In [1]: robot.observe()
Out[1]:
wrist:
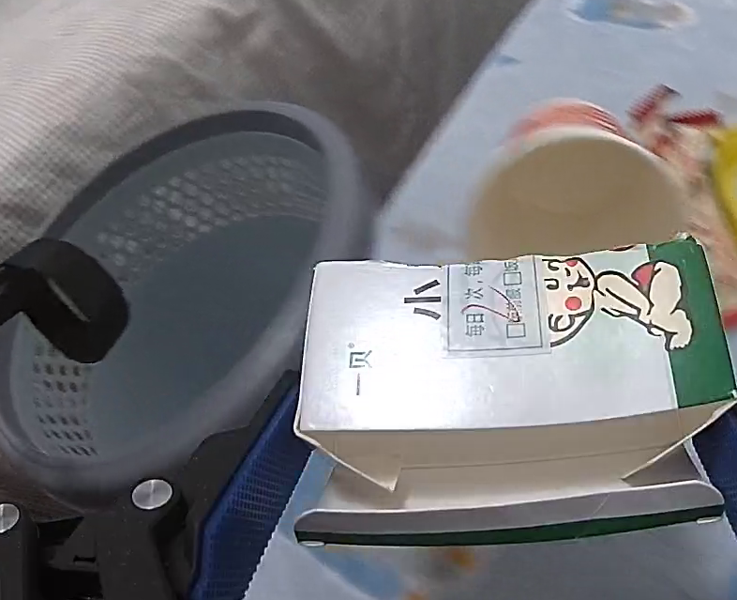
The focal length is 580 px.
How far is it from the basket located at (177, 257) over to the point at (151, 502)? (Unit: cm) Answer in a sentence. The basket located at (177, 257) and the point at (151, 502) are 38.8cm apart.
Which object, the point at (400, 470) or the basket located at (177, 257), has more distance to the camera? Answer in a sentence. When the point at (400, 470) and the basket located at (177, 257) are compared by camera distance, the farther is the basket located at (177, 257).
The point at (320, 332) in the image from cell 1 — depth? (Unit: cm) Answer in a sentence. The point at (320, 332) in the image from cell 1 sits 11.0cm from the camera.
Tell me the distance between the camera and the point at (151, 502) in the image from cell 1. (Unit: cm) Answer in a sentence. Looking through the camera, the point at (151, 502) in the image from cell 1 is about 8.0cm away.
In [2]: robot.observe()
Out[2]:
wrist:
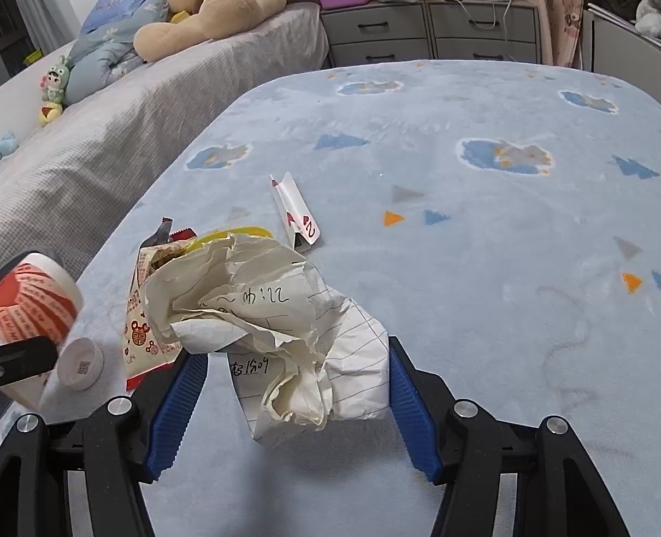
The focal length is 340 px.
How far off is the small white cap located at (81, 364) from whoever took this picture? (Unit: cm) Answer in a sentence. The small white cap located at (81, 364) has a depth from the camera of 17.9cm.
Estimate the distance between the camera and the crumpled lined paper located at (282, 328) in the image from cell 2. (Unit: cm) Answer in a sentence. The crumpled lined paper located at (282, 328) in the image from cell 2 appears at a camera distance of 10.0cm.
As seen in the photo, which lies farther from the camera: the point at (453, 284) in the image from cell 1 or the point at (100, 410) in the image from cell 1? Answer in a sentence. From the camera's viewpoint, the farther of the point at (453, 284) in the image from cell 1 and the point at (100, 410) in the image from cell 1 is the point at (100, 410) in the image from cell 1.
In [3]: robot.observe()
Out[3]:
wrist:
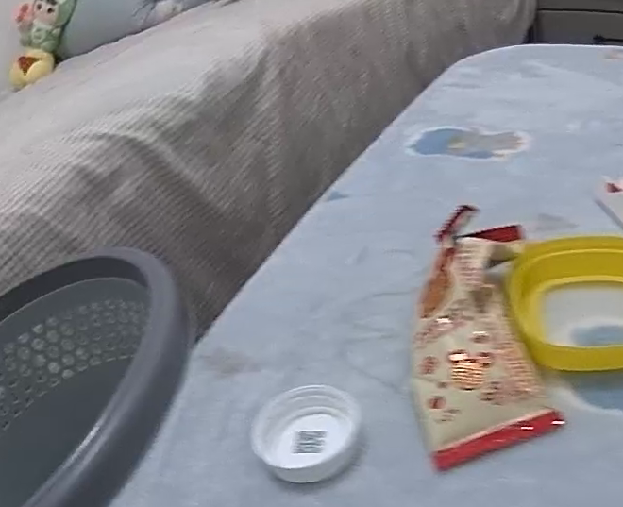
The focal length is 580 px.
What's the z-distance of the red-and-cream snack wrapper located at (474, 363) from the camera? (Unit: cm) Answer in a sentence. The range from the camera to the red-and-cream snack wrapper located at (474, 363) is 20.0cm.
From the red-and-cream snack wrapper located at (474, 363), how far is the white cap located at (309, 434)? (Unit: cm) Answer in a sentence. In the real scene, the red-and-cream snack wrapper located at (474, 363) and the white cap located at (309, 434) are separated by 7.0cm, point to point.
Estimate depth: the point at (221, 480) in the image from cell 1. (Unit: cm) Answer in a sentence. From where the picture was taken, the point at (221, 480) in the image from cell 1 is about 8.6cm away.
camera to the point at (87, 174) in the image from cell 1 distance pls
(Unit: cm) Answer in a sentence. The camera depth at the point at (87, 174) in the image from cell 1 is 42.0cm.
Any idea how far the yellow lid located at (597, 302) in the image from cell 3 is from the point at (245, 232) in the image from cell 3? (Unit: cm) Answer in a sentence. Between the yellow lid located at (597, 302) in the image from cell 3 and the point at (245, 232) in the image from cell 3, the distance is 50.2cm.
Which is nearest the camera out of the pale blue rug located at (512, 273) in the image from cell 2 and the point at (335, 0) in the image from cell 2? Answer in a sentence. Between the pale blue rug located at (512, 273) in the image from cell 2 and the point at (335, 0) in the image from cell 2, the one more in the foreground is the pale blue rug located at (512, 273) in the image from cell 2.
